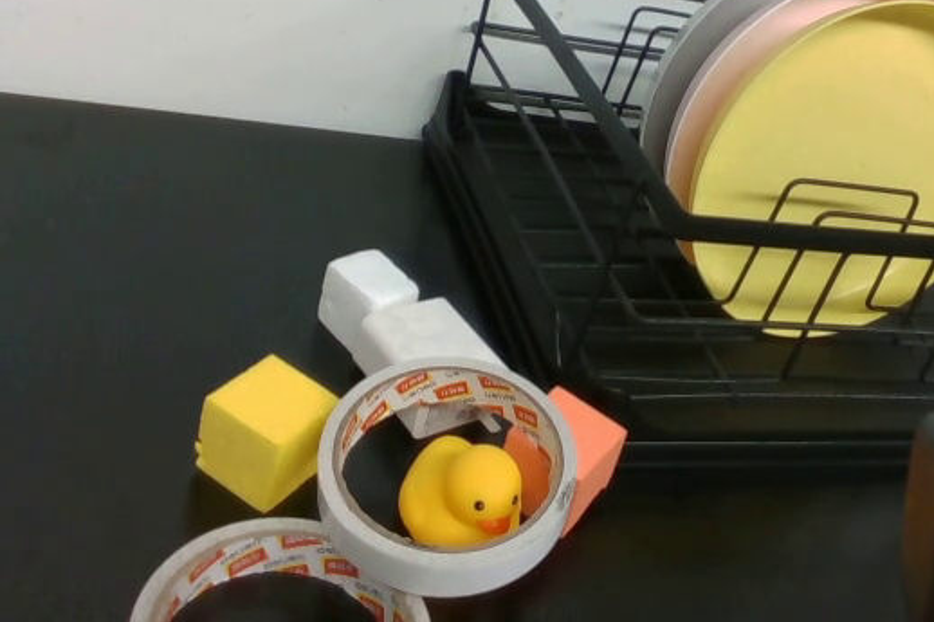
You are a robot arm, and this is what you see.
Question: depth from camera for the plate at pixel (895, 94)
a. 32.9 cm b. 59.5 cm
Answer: b.

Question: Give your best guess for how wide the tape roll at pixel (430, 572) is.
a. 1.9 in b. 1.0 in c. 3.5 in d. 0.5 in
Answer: c.

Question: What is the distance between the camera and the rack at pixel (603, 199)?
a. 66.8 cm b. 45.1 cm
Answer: a.

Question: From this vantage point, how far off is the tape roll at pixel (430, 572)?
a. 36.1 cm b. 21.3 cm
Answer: a.

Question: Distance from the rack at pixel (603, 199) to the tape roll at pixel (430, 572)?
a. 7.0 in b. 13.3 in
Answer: b.

